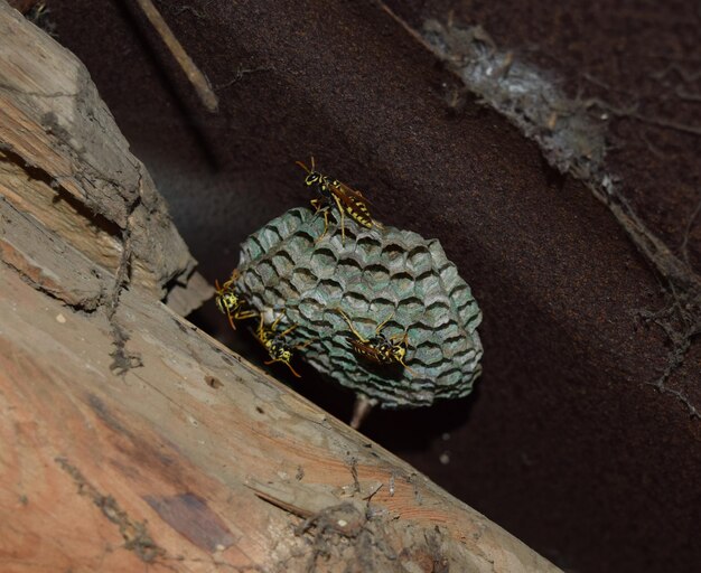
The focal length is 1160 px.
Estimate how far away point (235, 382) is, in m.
0.197
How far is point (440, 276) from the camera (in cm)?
21.9
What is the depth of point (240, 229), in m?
0.247
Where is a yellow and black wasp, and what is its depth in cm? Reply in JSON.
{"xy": [337, 199], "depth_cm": 21.2}
